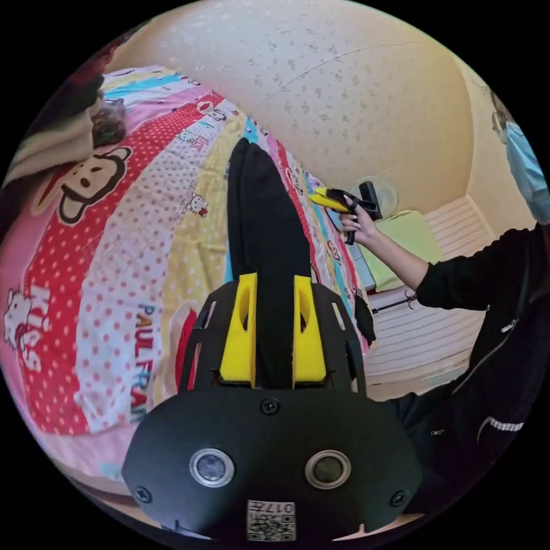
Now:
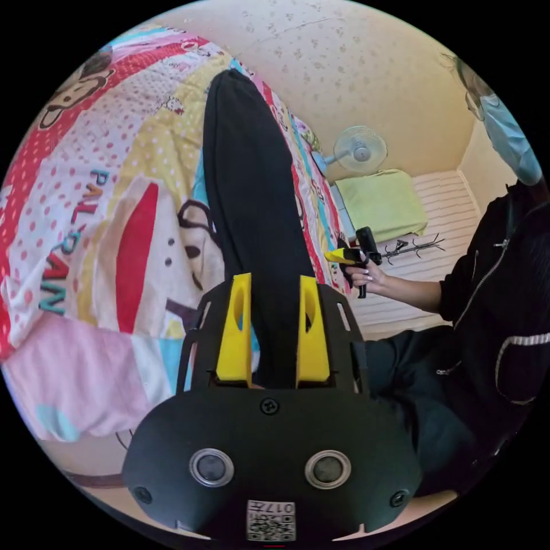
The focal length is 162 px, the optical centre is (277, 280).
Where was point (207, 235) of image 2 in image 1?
hidden
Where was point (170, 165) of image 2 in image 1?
[202, 288]
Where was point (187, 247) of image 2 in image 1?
hidden
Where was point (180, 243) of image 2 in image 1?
hidden
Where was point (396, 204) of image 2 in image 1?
[412, 246]
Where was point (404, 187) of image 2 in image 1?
[418, 226]
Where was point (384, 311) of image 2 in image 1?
[408, 356]
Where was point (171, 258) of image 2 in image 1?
hidden
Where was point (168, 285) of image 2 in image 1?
hidden
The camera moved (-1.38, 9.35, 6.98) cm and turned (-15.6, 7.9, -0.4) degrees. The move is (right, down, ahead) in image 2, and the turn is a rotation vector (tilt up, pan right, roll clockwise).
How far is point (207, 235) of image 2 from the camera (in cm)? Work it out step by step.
Match in image 1: hidden, so can't triangulate
Depth by eye ≈ 19.2 cm
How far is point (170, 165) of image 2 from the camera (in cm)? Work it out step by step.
Match in image 1: (202, 288)
Lens distortion: too large to triangulate
Depth by eye ≈ 15.0 cm
